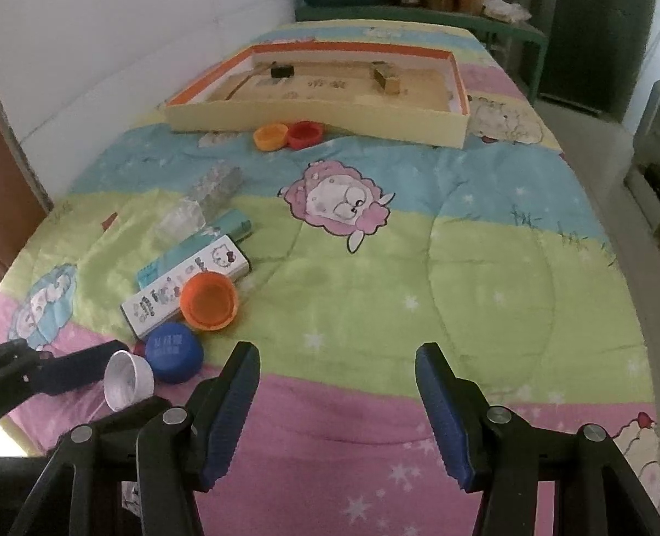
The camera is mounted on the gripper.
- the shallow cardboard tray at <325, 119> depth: 27 centimeters
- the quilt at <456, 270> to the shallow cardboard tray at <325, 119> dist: 18 centimeters
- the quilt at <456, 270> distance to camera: 19 centimeters
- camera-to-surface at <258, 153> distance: 27 centimeters
